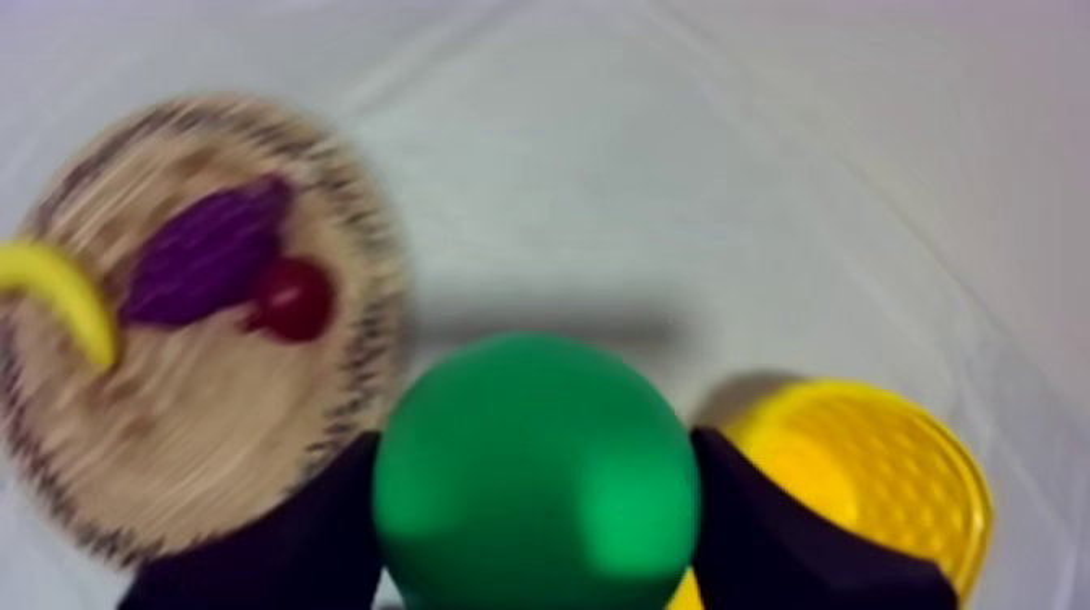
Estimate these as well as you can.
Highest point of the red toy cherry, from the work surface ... 4cm
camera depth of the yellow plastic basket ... 34cm
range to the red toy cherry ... 30cm
